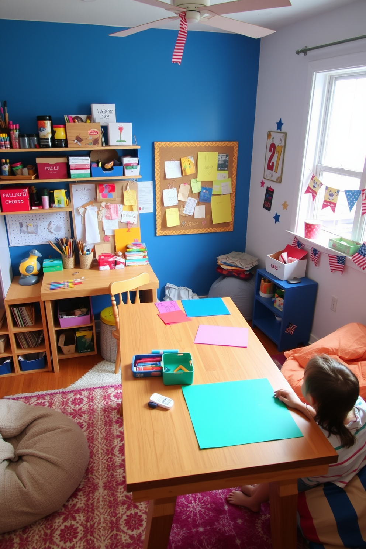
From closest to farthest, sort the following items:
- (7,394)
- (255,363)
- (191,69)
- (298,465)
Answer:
(298,465) < (255,363) < (7,394) < (191,69)

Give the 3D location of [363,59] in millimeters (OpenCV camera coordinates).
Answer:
(1084, -1288, 2406)

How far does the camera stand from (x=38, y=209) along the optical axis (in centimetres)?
311

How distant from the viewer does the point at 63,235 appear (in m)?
3.44

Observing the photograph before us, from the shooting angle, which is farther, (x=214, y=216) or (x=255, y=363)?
(x=214, y=216)

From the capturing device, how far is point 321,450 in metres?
1.42

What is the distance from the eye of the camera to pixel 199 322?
2.22 meters

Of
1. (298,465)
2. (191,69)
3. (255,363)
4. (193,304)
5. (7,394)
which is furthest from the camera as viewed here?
(191,69)

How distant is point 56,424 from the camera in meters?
2.22

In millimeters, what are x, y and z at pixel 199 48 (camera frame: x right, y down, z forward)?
(137, -1883, 3340)

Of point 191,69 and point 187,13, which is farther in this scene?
point 191,69

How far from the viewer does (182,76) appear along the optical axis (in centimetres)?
336

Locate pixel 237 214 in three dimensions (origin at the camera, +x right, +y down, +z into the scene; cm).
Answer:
(54, -59, 395)

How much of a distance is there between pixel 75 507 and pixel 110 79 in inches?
117

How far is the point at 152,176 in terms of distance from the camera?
3559mm

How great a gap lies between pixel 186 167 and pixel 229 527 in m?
2.75

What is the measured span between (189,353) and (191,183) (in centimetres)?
221

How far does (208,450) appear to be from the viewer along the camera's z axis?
1399 mm

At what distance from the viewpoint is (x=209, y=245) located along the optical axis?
3949 mm

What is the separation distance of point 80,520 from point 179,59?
221 centimetres

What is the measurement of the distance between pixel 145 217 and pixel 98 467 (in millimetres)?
2132

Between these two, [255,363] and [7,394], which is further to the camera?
[7,394]

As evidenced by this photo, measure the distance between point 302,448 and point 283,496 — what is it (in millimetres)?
234
